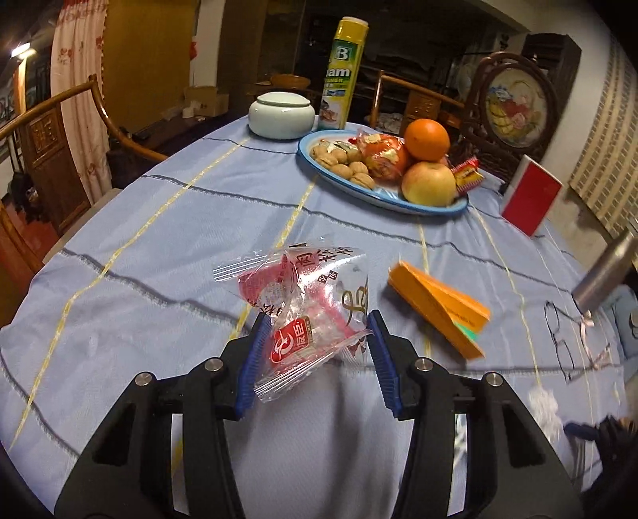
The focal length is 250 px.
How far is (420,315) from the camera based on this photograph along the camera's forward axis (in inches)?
7.88

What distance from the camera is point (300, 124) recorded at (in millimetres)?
425

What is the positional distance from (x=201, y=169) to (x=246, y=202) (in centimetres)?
11.5

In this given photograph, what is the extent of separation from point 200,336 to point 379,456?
5.77 inches

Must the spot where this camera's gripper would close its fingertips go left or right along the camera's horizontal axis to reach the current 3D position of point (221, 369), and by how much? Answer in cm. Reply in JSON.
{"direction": "left", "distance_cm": 3.2}

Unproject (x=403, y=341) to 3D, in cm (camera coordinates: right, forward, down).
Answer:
(3.4, 9.1, 3.5)

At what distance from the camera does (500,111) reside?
34.6cm

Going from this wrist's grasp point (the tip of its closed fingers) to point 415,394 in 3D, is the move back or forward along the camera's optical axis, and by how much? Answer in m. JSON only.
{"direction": "back", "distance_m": 0.065}

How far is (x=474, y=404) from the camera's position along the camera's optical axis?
2.39 inches

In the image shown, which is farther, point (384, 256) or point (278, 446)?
point (384, 256)

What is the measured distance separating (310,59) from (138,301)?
4.278 meters

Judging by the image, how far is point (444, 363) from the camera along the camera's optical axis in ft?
0.551

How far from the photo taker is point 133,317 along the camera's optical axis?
5.77 inches

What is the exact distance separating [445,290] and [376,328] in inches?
5.16

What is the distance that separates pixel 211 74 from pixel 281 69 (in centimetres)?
92.4

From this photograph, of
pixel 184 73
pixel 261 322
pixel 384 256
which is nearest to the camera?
pixel 261 322

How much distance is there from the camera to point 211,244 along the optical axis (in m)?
0.220

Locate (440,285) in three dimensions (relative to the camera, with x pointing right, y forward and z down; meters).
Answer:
(0.112, 0.206, 0.027)

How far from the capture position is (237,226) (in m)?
0.244

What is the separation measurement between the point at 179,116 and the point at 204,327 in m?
2.248

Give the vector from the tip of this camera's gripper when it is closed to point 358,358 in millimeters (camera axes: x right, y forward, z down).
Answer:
(29, 34, 39)

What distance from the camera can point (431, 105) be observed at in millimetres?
1016

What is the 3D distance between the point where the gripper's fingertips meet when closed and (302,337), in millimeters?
17

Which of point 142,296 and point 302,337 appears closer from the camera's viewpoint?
point 302,337

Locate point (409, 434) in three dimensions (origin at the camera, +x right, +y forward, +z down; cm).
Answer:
(6.1, 12.6, 12.1)

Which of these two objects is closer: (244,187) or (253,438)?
(253,438)

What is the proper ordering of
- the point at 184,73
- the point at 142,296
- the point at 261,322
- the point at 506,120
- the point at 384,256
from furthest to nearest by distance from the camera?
the point at 184,73, the point at 506,120, the point at 384,256, the point at 142,296, the point at 261,322
